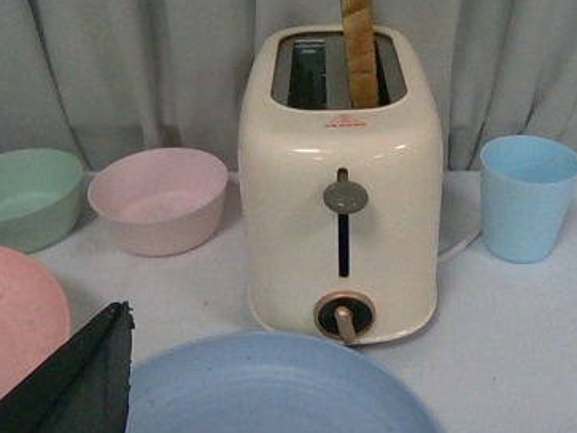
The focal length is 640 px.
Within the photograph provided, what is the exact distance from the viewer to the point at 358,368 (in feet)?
1.30

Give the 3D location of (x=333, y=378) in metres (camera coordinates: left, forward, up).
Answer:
(-0.028, 0.404, -0.100)

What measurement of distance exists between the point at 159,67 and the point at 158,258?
172 millimetres

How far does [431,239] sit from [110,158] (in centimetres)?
36.8

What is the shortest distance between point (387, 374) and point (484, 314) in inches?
4.55

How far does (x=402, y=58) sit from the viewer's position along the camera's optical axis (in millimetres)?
440

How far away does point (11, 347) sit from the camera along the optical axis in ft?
1.48

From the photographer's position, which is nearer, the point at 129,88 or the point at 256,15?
the point at 256,15

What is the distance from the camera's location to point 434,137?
36.1 centimetres

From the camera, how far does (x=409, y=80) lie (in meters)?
0.41

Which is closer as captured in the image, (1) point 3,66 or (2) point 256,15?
(2) point 256,15

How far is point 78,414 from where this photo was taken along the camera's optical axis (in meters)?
0.09

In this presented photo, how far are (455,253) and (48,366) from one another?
0.46 metres

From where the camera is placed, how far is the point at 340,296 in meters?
0.40

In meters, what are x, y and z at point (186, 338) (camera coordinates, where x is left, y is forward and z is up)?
(0.072, 0.461, -0.085)

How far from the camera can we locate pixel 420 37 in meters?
0.51

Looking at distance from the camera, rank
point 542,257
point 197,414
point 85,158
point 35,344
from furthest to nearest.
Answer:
1. point 85,158
2. point 542,257
3. point 35,344
4. point 197,414
